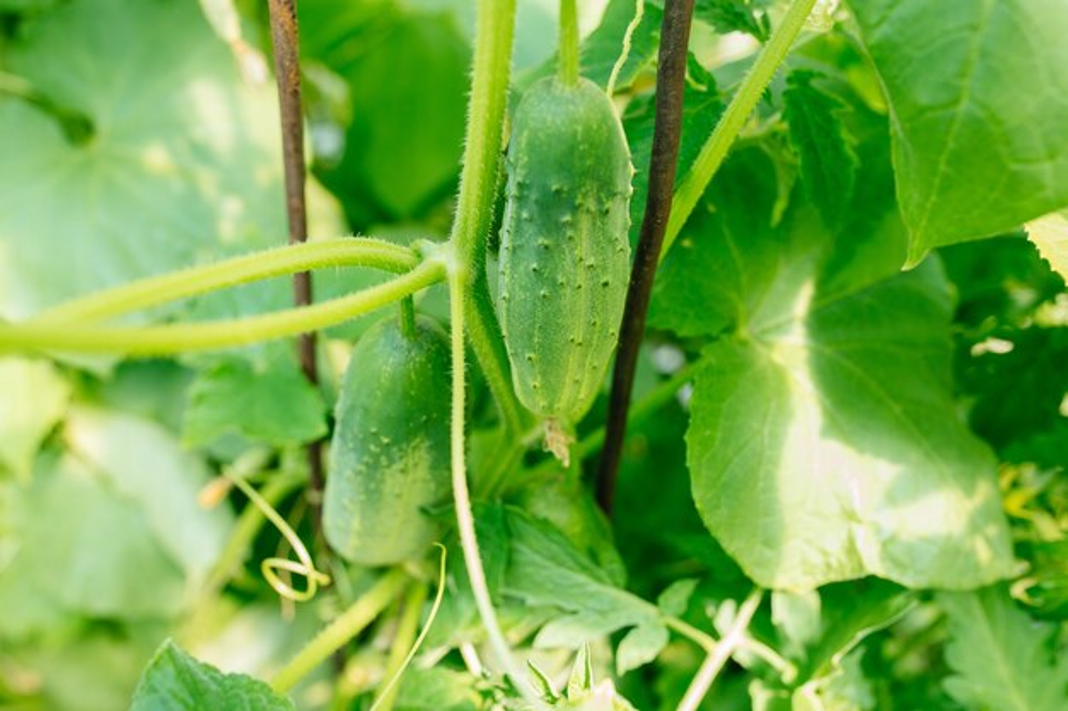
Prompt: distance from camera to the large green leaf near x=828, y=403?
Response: Approx. 57.0 centimeters

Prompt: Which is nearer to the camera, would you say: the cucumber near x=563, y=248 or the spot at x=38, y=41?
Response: The cucumber near x=563, y=248

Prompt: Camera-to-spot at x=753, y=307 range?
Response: Approx. 59.1 centimeters

